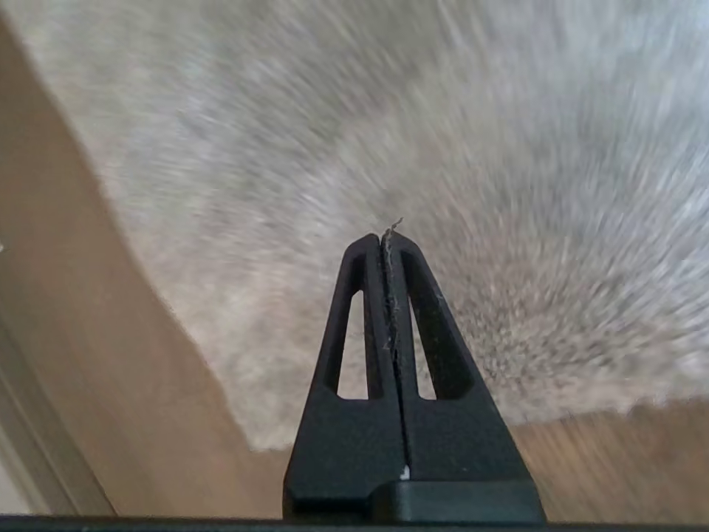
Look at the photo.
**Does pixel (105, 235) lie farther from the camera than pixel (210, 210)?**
yes

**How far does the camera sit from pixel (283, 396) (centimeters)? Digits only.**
26.7

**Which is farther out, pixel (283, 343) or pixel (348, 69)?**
pixel (283, 343)

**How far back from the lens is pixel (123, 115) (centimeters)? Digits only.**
25.7

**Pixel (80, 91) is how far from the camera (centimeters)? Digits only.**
27.4

